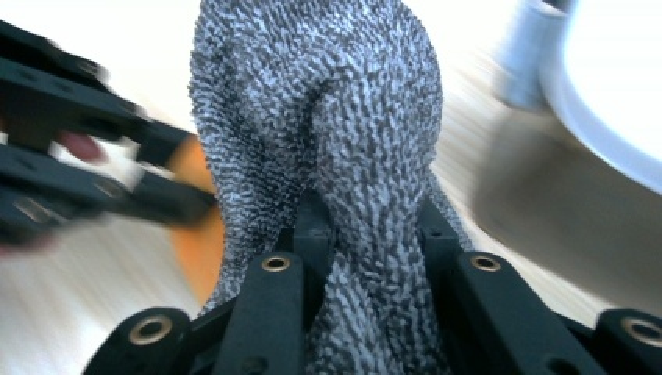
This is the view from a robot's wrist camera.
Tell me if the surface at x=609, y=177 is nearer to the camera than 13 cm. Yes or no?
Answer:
No.
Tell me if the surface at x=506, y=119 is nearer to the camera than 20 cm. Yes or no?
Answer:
No.
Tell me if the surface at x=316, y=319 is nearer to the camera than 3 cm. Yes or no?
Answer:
No.
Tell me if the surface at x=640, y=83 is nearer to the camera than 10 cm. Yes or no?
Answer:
No.
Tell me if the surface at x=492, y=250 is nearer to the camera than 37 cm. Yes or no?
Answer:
Yes.
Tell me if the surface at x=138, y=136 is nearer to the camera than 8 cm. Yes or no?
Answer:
No.
